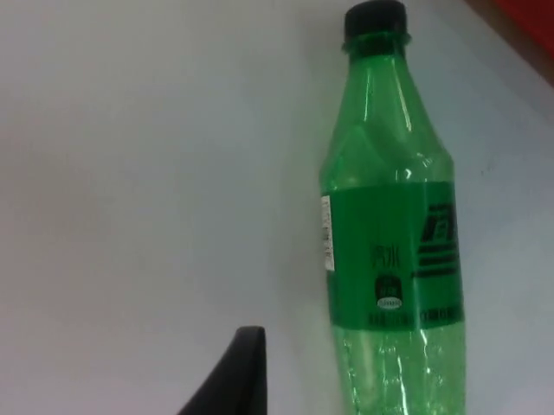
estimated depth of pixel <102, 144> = 11.2 in
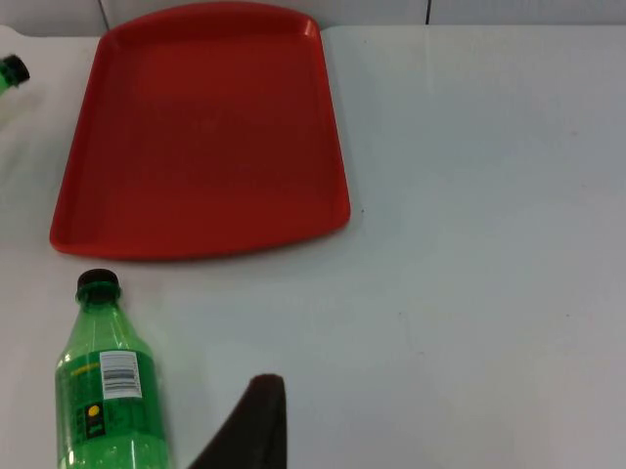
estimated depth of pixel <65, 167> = 23.0 in
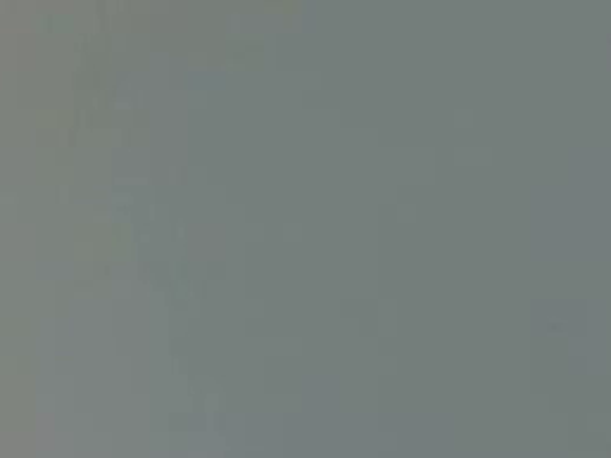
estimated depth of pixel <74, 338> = 20.0 in
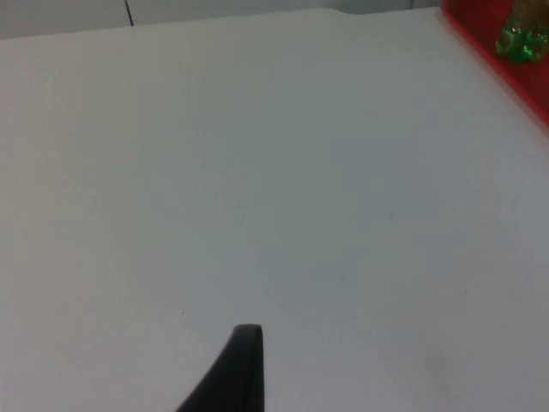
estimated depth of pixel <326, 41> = 27.5 in
